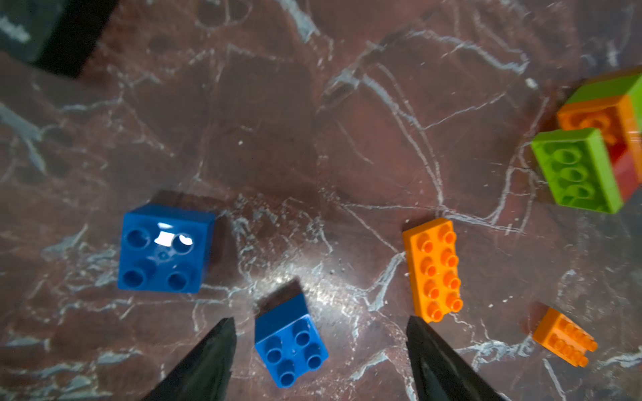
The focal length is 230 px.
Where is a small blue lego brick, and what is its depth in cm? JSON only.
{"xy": [291, 347], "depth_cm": 12.1}
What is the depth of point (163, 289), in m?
0.098
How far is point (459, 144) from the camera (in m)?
0.150
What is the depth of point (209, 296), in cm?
12.4
